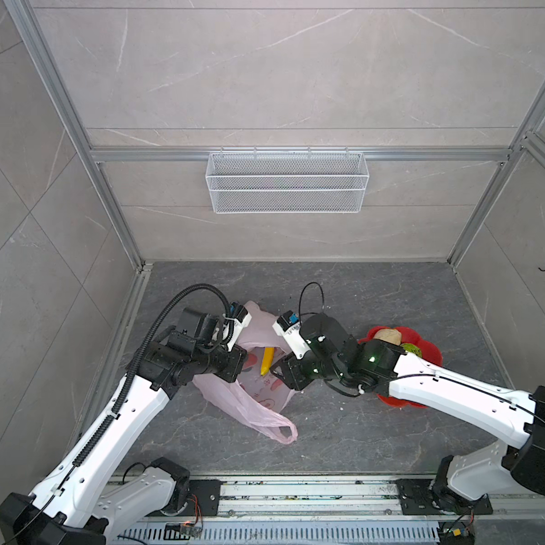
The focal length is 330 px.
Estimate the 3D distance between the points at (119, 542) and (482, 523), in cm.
78.4
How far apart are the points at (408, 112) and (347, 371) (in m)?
0.713
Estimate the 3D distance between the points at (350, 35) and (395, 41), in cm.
10.5
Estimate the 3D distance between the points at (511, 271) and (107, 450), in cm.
108.9
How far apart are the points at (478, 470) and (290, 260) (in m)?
0.854
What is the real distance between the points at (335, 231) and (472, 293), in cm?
54.3
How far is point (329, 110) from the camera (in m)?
0.865
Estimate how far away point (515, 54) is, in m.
0.778
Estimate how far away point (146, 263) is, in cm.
125.6
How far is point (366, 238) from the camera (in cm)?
118.8
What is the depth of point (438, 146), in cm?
92.2
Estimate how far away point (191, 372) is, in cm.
53.3
